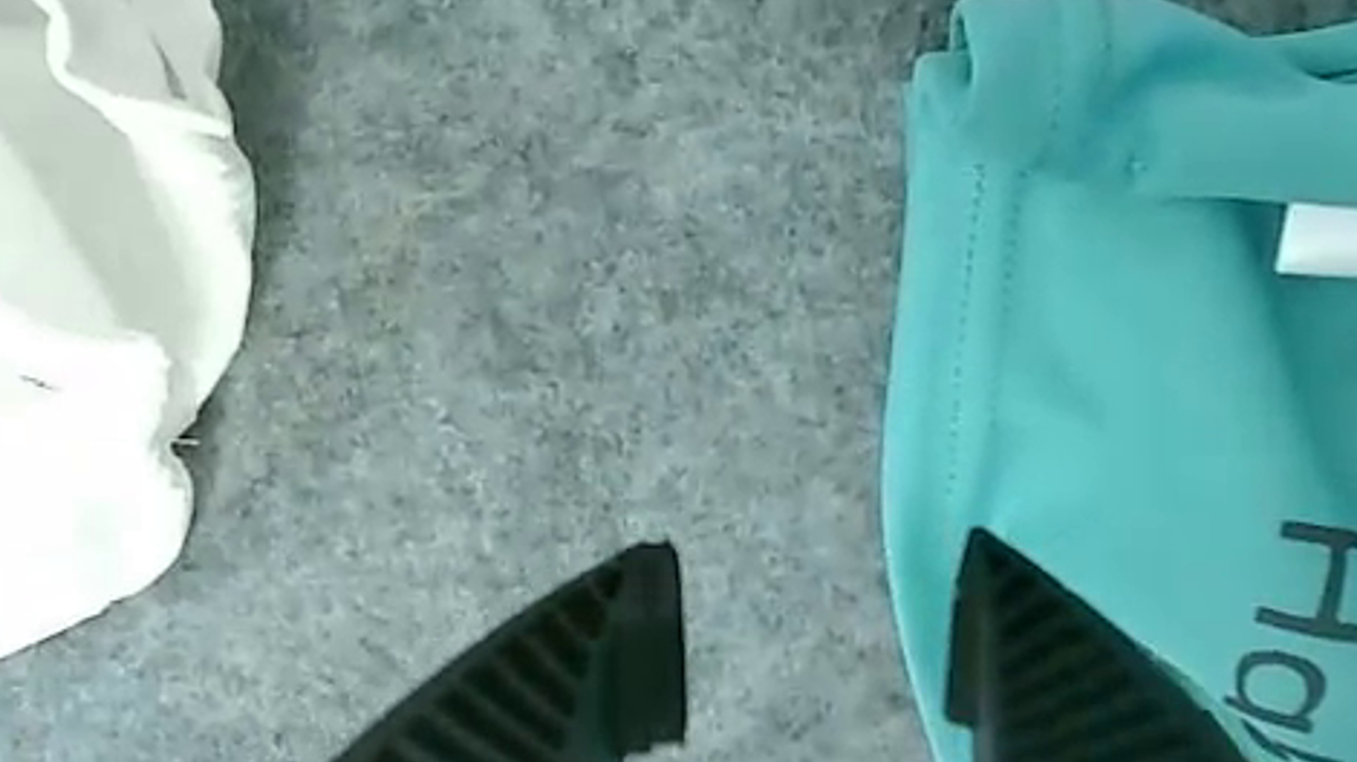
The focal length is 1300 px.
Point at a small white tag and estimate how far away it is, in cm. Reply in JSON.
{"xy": [1335, 243], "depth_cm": 19.2}
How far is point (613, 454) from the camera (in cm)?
22.0
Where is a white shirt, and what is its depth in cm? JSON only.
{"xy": [1, 336], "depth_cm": 18.3}
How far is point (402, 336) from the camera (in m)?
0.217
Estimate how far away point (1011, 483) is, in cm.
20.4
